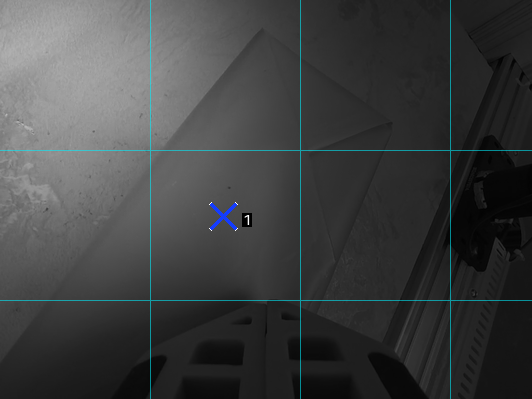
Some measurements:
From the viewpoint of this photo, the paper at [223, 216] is 3.7 inches away.
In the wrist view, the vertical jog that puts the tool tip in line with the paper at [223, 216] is 1.0 inches up.
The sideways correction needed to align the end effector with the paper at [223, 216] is 0.5 inches to the left.
